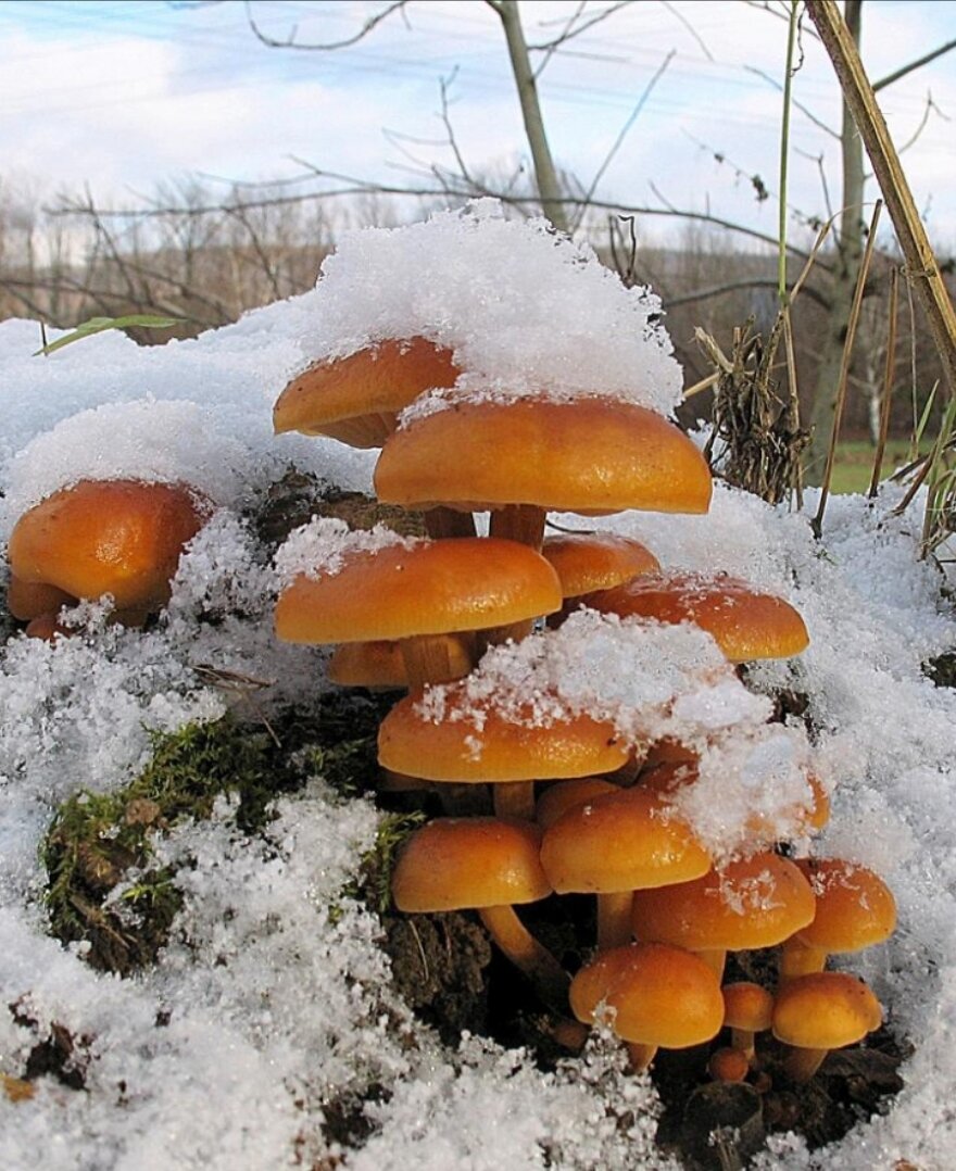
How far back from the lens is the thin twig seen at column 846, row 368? 0.325 m, roughly.
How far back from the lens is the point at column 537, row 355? 0.215 m, roughly.
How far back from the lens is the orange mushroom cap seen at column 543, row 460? 0.199 m, roughly.
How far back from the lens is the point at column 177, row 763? 0.227 m, roughly.
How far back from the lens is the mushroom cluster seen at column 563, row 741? 0.201 m, roughly.
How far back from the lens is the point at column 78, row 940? 0.209 m, roughly.
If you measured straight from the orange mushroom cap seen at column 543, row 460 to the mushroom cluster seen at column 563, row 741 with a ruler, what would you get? About 0.039 m, straight-line.
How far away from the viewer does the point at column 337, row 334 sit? Around 0.228 m.
